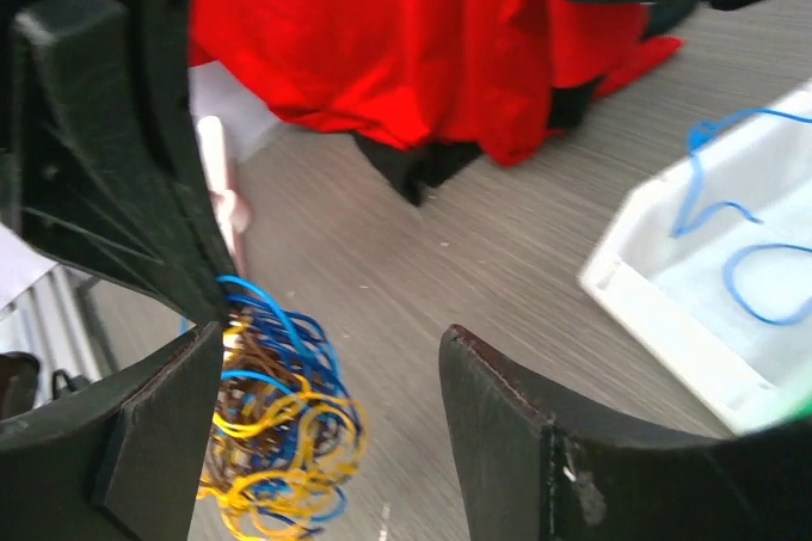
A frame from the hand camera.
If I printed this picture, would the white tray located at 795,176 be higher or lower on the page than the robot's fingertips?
higher
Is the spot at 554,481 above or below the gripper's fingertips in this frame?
below
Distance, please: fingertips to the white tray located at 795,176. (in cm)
33.7
